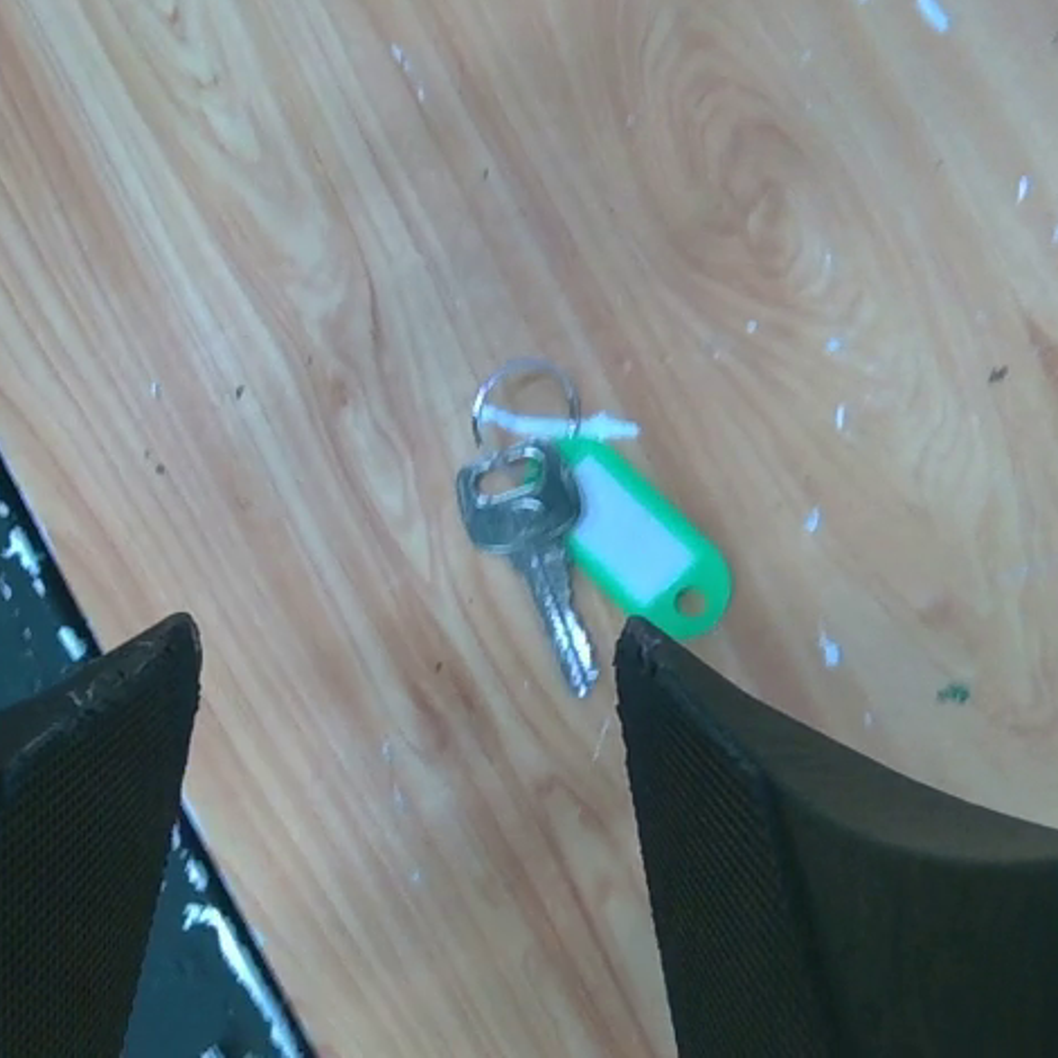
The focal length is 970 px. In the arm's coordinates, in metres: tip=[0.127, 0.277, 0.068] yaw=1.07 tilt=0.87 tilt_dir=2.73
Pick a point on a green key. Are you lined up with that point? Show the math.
Green key: pixel (647, 557)
Where the gripper would land if lowered vertically: (444, 604)
Error right in the picture: about 0.041 m
Error up in the picture: about 0.010 m
Picture right, in the arm's axes = (cos(yaw), sin(yaw)) = (cos(1.07), sin(1.07)) = (0.480, 0.877)
Picture up, in the arm's axes = (-sin(yaw), cos(yaw)) = (-0.877, 0.480)
Move = error right * picture right + error up * picture up = 0.041 * (0.480, 0.877) + 0.010 * (-0.877, 0.480) = (0.011, 0.041) m
Goal = tip + move = (0.127, 0.277) + (0.011, 0.041) = (0.138, 0.318) m
Distance to move = sqrt(0.011^2 + 0.041^2) = 0.042 m
Lined up (within 0.02 m)? 0.042 >= 0.02, so no
